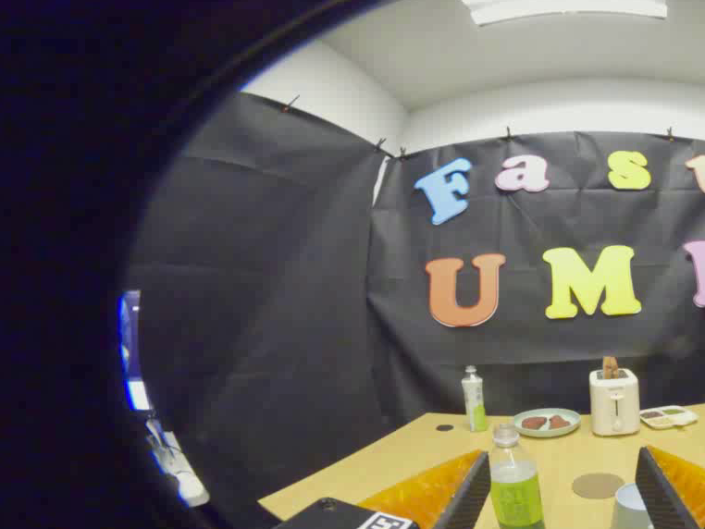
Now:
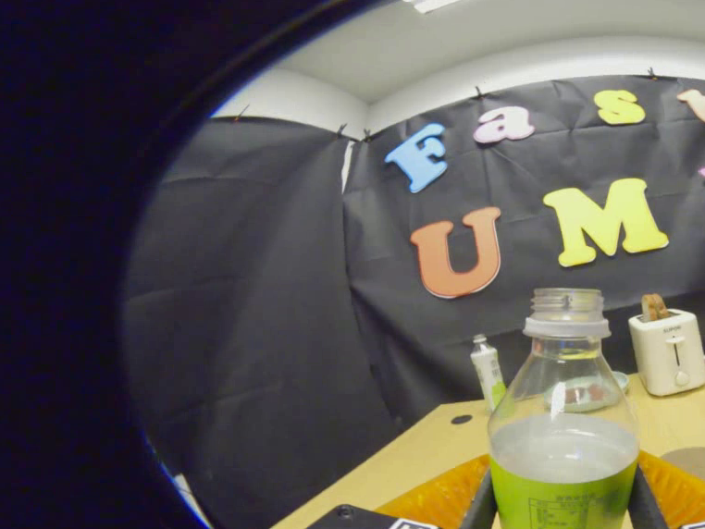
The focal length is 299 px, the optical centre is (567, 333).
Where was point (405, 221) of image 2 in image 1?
[423, 249]
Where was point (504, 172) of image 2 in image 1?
[515, 222]
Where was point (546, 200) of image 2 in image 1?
[545, 255]
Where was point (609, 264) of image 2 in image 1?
[586, 322]
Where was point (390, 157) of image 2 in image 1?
[420, 184]
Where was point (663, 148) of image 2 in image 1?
[659, 217]
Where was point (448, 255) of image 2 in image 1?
[454, 289]
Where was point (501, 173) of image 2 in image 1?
[512, 222]
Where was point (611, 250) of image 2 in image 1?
[590, 310]
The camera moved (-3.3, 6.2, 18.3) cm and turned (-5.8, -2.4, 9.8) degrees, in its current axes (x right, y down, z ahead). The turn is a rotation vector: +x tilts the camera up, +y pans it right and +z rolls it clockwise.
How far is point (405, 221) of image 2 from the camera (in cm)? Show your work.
In image 1: (423, 249)
Lens distortion: too large to triangulate
Depth by eye ≈ 86.1 cm
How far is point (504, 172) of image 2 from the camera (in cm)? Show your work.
In image 1: (515, 222)
Lens distortion: too large to triangulate
Depth by eye ≈ 84.5 cm
